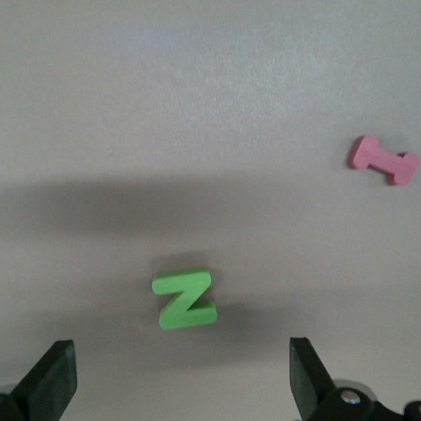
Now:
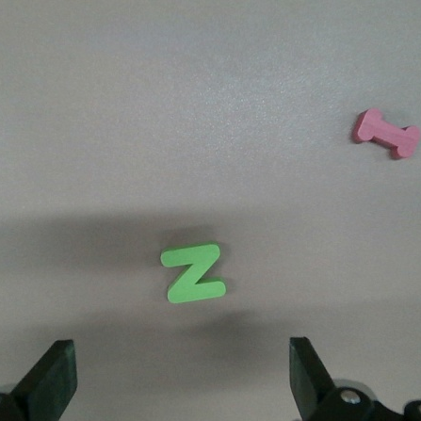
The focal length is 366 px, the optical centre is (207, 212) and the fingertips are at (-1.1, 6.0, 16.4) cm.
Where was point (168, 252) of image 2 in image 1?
[158, 280]
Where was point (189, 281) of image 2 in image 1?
[181, 307]
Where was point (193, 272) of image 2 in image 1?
[184, 299]
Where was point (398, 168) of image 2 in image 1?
[395, 193]
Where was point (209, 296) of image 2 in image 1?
[201, 321]
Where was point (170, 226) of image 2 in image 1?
[161, 250]
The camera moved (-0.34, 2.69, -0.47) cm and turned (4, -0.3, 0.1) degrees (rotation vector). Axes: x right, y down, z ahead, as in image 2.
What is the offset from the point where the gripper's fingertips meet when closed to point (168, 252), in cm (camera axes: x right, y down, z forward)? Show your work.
Match in image 1: (158, 280)
Lens distortion: small
With the camera's turn undone = (158, 280) rotated by (-4, 0.3, -0.1) degrees = (159, 307)
Parallax in y = 307 - 252 = 55 px
Pixels from centre = 307 - 212 = 95 px
Depth = (focal length * move down - pixels from centre * move ahead) / parallax = (366 * 2.69 - 95 * (-0.47)) / 55 = (984.54 - (-44.65)) / 55 = 1029.19 / 55 = 18.7 cm
Right of the camera = (x - centre x) * depth / focal length = (168 - 207) * 18.7 / 366 = -2.0 cm
Down from the camera = (y - centre y) * depth / focal length = (252 - 212) * 18.7 / 366 = 2.0 cm
From the fingertips = (right, down, depth) - fingertips = (-2.0, 2.0, 18.7) - (-1.1, 6.0, 16.4) = (-0.9, -4.0, 2.3) cm
Between the fingers? no
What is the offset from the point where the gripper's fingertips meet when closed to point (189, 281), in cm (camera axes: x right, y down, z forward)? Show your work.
Match in image 1: (181, 307)
Lens distortion: small
With the camera's turn undone = (181, 307) rotated by (-4, 0.3, -0.1) degrees = (183, 335)
Parallax in y = 335 - 281 = 54 px
Pixels from centre = 335 - 212 = 123 px
Depth = (focal length * move down - pixels from centre * move ahead) / parallax = (366 * 2.69 - 123 * (-0.47)) / 54 = (984.54 - (-57.81)) / 54 = 1042.35 / 54 = 19.3 cm
Right of the camera = (x - centre x) * depth / focal length = (189 - 207) * 19.3 / 366 = -0.9 cm
Down from the camera = (y - centre y) * depth / focal length = (281 - 212) * 19.3 / 366 = 3.6 cm
From the fingertips = (right, down, depth) - fingertips = (-0.9, 3.6, 19.3) - (-1.1, 6.0, 16.4) = (0.2, -2.4, 2.9) cm
Between the fingers? no
